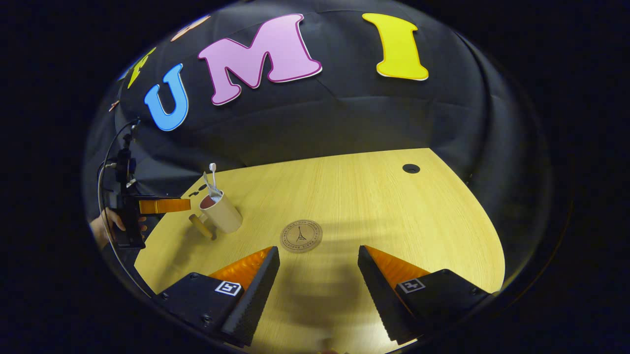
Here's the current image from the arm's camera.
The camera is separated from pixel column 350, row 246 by 0.250 m.
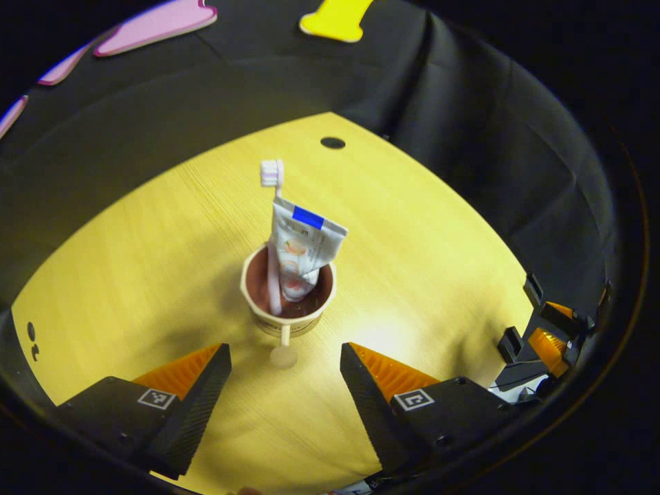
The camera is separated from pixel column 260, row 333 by 0.238 m.
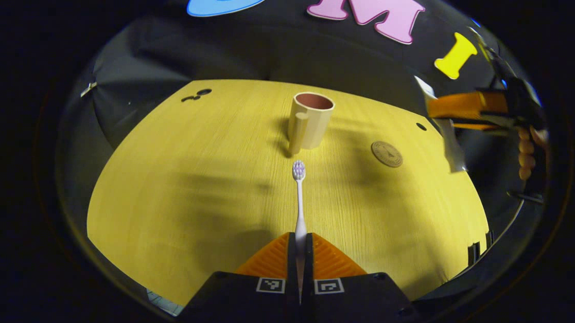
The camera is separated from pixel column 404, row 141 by 0.382 m.
